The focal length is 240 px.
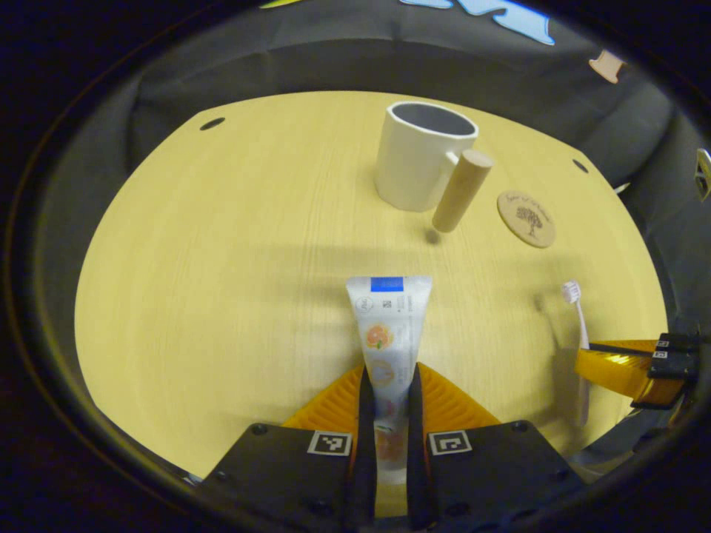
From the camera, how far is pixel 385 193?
222 millimetres

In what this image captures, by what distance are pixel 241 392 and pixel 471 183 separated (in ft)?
0.794

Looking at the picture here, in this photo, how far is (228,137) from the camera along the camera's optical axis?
0.291 m

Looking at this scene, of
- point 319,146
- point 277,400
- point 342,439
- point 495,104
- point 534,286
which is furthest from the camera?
point 495,104

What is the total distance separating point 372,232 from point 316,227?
5.2cm

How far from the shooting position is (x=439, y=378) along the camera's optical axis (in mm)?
115

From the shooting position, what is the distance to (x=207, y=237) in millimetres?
205

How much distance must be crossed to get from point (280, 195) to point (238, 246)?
0.242 ft

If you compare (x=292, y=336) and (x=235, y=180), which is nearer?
(x=292, y=336)

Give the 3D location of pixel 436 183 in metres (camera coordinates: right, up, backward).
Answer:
(0.068, 0.083, -0.186)

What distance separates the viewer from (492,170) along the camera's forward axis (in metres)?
0.270

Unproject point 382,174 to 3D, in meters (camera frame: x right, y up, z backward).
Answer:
(0.023, 0.100, -0.209)

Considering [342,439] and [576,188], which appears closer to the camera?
[342,439]

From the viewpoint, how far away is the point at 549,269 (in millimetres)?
204

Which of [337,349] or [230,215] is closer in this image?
[337,349]

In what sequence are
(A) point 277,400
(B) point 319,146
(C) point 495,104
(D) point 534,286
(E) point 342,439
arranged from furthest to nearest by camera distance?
1. (C) point 495,104
2. (B) point 319,146
3. (D) point 534,286
4. (A) point 277,400
5. (E) point 342,439

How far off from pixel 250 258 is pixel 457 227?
20.1cm

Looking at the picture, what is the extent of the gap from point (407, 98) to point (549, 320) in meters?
0.526

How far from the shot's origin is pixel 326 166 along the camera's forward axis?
252 millimetres

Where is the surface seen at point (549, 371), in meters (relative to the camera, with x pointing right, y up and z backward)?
(0.186, -0.119, -0.152)

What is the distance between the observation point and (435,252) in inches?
8.16

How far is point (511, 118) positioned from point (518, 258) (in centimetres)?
50.7

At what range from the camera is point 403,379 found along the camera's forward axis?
4.19 inches
